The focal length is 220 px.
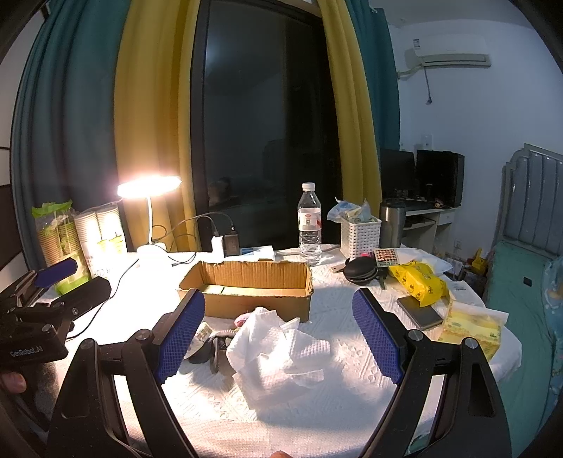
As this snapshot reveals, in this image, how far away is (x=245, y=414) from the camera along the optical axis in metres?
0.199

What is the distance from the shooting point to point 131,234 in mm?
677

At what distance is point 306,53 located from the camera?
950 millimetres

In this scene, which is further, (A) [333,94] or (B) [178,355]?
(A) [333,94]

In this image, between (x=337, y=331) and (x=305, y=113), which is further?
(x=305, y=113)

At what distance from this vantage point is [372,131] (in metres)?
1.015

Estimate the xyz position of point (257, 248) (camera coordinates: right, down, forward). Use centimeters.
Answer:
(-6.3, 5.7, 65.7)

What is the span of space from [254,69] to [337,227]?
964 millimetres

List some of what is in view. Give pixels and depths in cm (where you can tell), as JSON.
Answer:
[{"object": "black round case", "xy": [360, 271], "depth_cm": 46.4}, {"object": "yellow packet", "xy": [418, 279], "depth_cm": 38.2}, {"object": "phone", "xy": [421, 311], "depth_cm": 34.0}, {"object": "tissue pack", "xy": [469, 327]}, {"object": "crumpled white cloth", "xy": [282, 352], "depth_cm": 24.0}, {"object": "open cardboard box", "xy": [245, 288], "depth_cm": 49.1}]

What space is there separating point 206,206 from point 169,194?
0.232 meters

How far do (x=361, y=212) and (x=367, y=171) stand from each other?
2.048 feet

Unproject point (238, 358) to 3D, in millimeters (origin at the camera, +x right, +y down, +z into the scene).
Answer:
(-50, 162, 237)

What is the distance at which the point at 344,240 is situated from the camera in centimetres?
62.6

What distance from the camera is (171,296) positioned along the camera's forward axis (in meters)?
0.456

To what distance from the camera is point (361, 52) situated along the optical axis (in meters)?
1.121

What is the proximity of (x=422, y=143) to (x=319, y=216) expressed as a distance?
182.0cm

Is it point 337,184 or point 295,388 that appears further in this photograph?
point 337,184

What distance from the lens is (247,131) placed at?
37.58 inches
